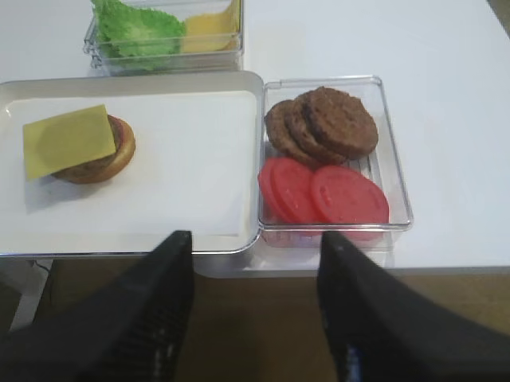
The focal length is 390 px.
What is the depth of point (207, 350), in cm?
112.2
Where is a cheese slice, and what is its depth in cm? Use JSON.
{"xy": [59, 142], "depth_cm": 42.2}
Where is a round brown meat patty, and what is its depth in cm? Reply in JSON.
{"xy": [343, 125], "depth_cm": 40.9}
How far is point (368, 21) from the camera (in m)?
0.592
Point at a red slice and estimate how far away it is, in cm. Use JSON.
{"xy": [291, 177], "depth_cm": 37.2}
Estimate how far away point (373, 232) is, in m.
0.351
